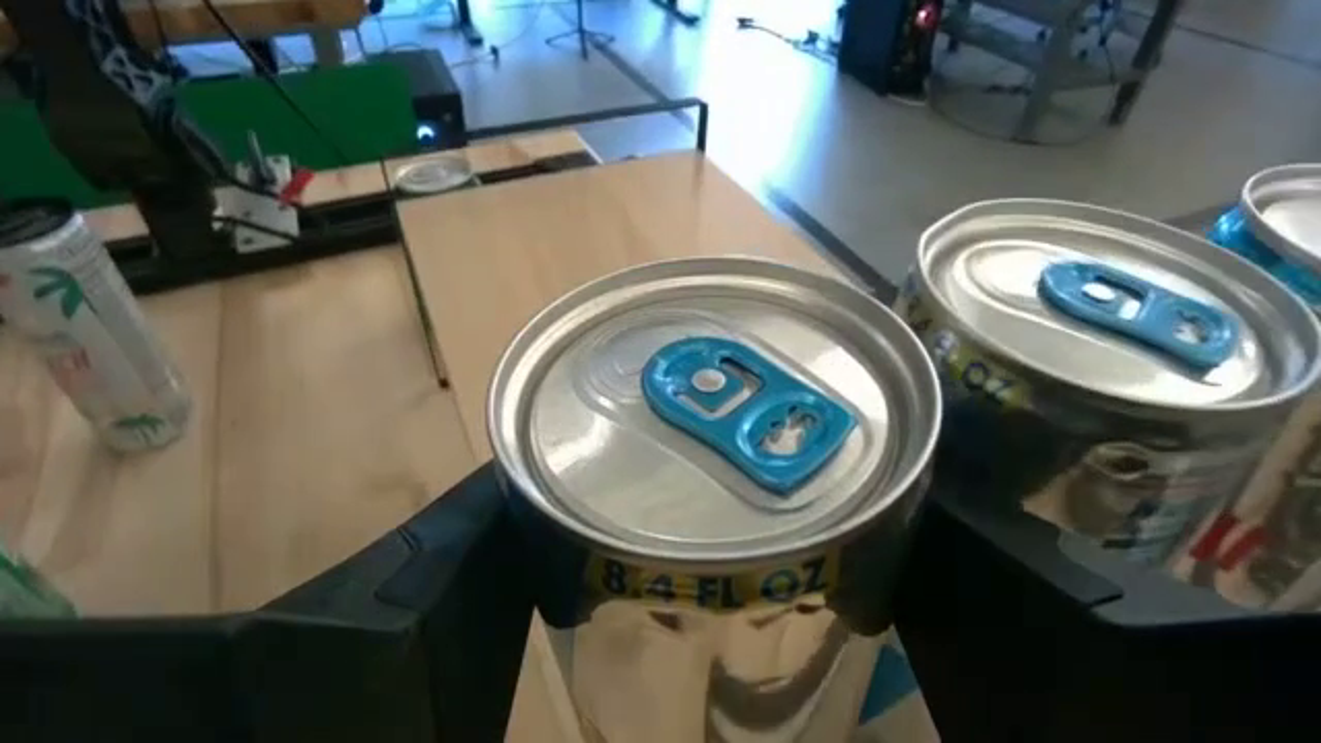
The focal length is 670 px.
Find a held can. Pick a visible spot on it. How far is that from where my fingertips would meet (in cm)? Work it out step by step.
Where the fingertips would meet: pixel (723, 483), depth ≈ 10.9 cm
Held can: pixel (711, 446), depth ≈ 7.5 cm
Ahead = object depth − fingertip depth = 7.5 − 10.9 = -3.4 cm
Right of the fingertips ≈ -0.5 cm
Down from the fingertips ≈ -1.0 cm
Total distance = √(ahead² + right² + down²) = √((-3.4)² + (-0.5)² + (-1.0)²) = 3.6 cm
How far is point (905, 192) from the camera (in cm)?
250.4
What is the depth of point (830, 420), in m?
0.077
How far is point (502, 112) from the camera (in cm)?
297.8
